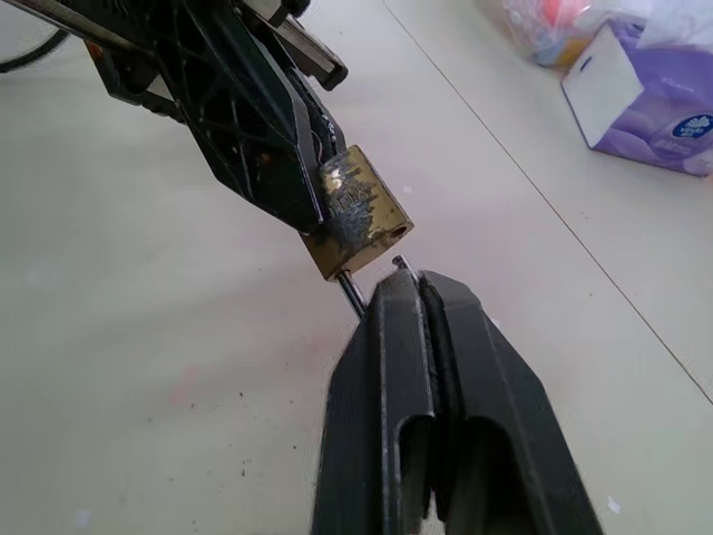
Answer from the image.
Prompt: From where this photo was taken, how far away is the spot at [692, 114], in centimetres? Reply in plain English.
Response: Estimated at 30.5 cm.

Prompt: How far into the scene is the brass padlock at [358, 212], counting from the camera, in centimetres? Reply in plain English.
Response: It's 10.2 cm away.

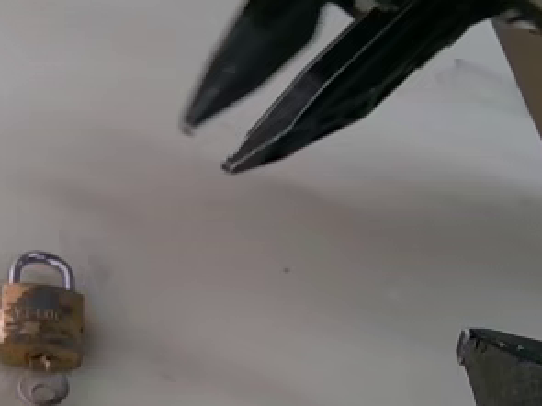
Prompt: From where this photo was taken, how far away is the brass padlock at [45, 318], in centimetres? Reply in plain English.
Response: Estimated at 18.7 cm.

Prompt: How far into the scene is the spot at [180, 355], counting from the camera, in centimetres? Reply in plain English.
Response: It's 20.2 cm away.

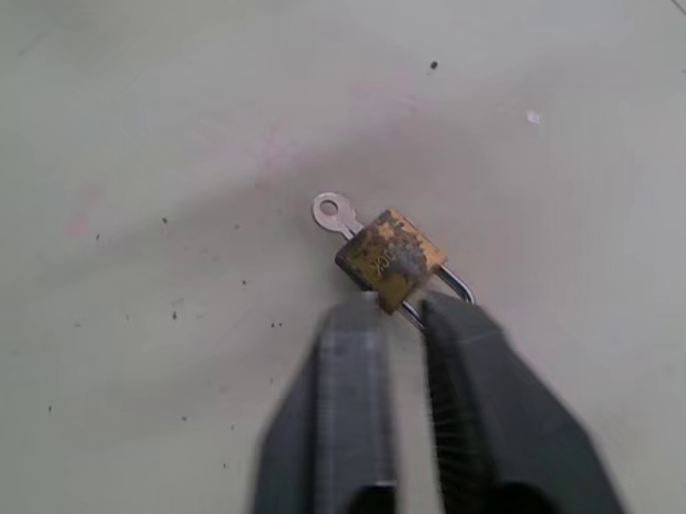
Prompt: From where this photo was taken, how far away is the padlock at [391, 259], in centimetres? Reply in plain English.
Response: Estimated at 16.5 cm.

Prompt: How far into the scene is the spot at [477, 120], counting from the camera, in centimetres? Reply in plain English.
Response: It's 20.1 cm away.

